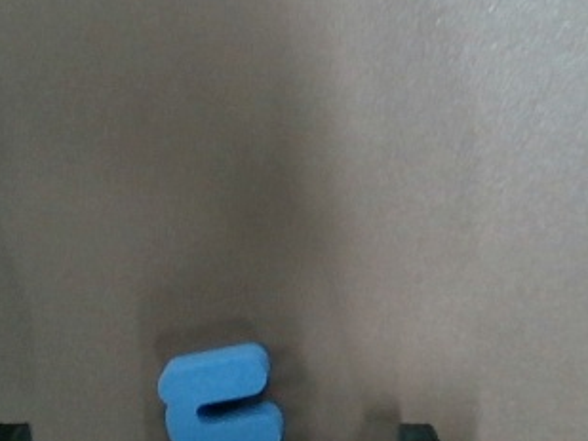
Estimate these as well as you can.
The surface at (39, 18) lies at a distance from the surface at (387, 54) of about 7 centimetres.
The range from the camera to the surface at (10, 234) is 16 centimetres.
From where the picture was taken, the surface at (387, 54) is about 15 centimetres away.
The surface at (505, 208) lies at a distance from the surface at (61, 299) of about 10 centimetres.
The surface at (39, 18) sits 15 centimetres from the camera.
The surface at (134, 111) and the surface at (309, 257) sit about 5 centimetres from each other.
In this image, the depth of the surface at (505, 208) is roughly 16 centimetres.
